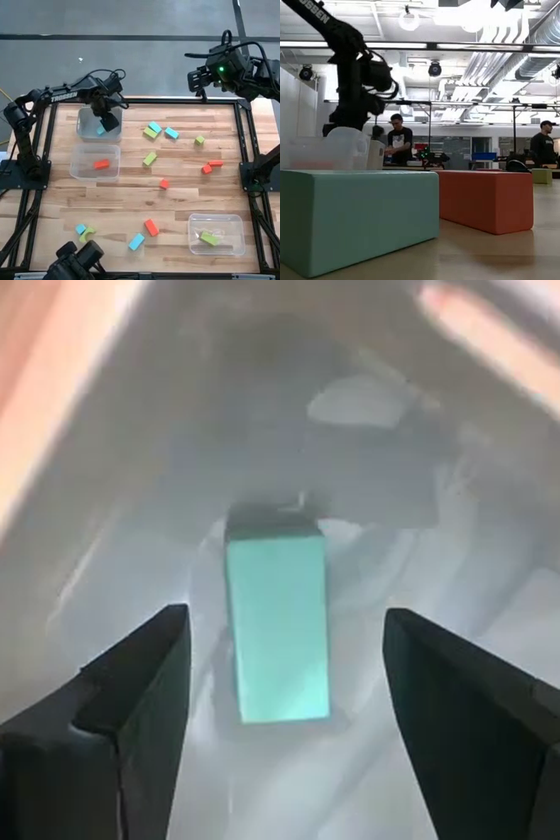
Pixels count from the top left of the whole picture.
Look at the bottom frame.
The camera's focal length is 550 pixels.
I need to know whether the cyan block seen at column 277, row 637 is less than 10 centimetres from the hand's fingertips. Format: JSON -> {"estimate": true}
